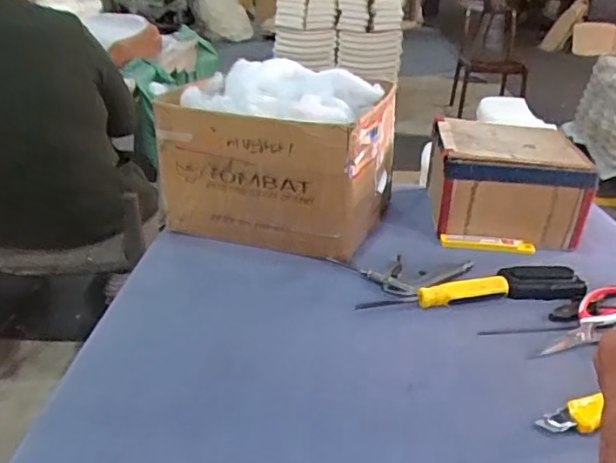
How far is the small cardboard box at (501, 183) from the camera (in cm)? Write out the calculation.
Opposite edges: (427, 174), (596, 192)
Actual size ≈ 27.0 cm
Size in pixels = sqrt((596 - 427)^2 + (192 - 174)^2) = 170 px
Focal length ≈ 570 px
Depth = focal length * actual size / size in pixels = 570 * 27.0 / 170 = 90.5 cm
